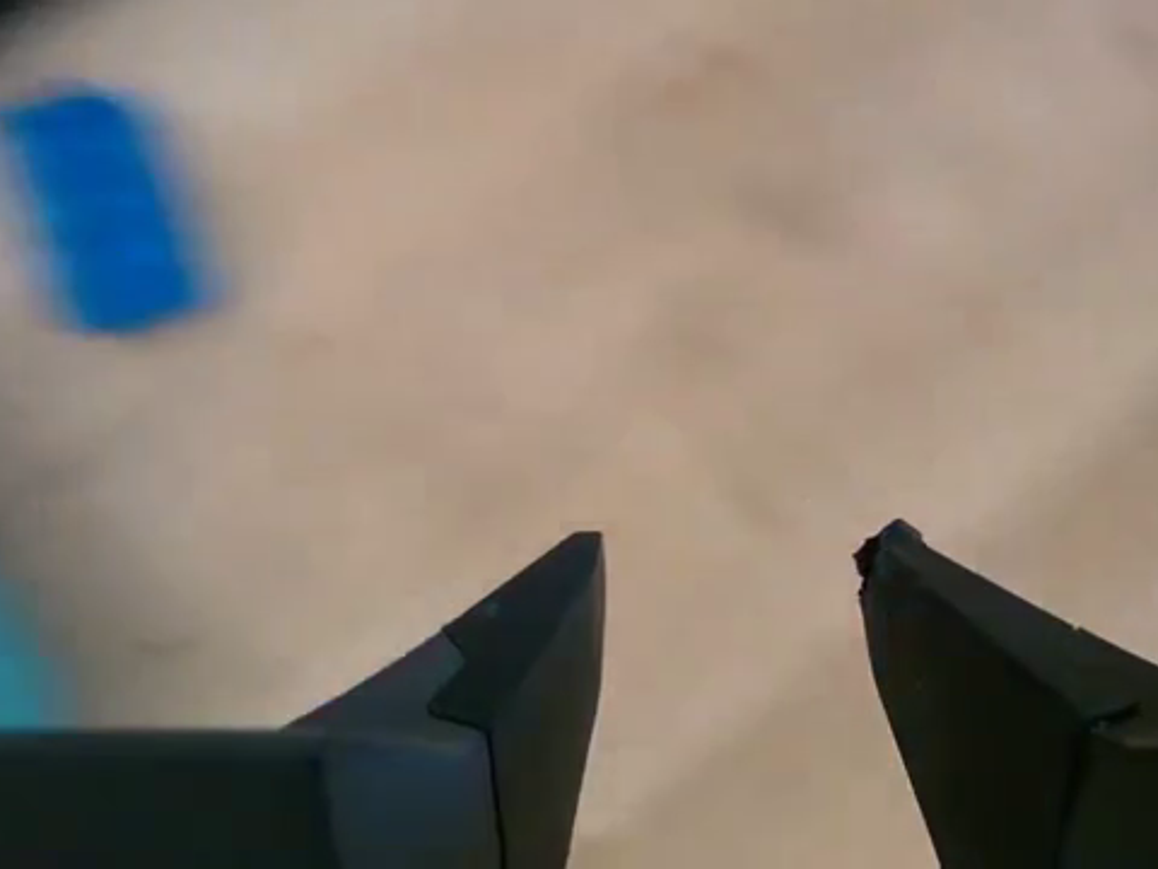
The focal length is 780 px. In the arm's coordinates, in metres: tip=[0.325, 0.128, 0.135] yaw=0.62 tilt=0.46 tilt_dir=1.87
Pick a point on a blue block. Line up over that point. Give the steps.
Blue block: pixel (104, 203)
Where the gripper would land: (626, 540)
Offset right in the picture ≈ -0.152 m
Offset up in the picture ≈ 0.096 m
Picture right, in the arm's axes = (cos(yaw), sin(yaw)) = (cos(0.62), sin(0.62)) = (0.814, 0.581)
Picture up, in the arm's axes = (-sin(yaw), cos(yaw)) = (-0.581, 0.814)
Move = offset right · picture right + offset up · picture up = -0.152 · (0.814, 0.581) + 0.096 · (-0.581, 0.814) = (-0.180, -0.010) m
New position = tip + move = (0.325, 0.128) + (-0.180, -0.010) = (0.145, 0.118) m
Length of the move = √((-0.180)² + (-0.010)²) = 0.180 m
Lined up already (within 0.02 m)? 0.180 ≥ 0.02, so no
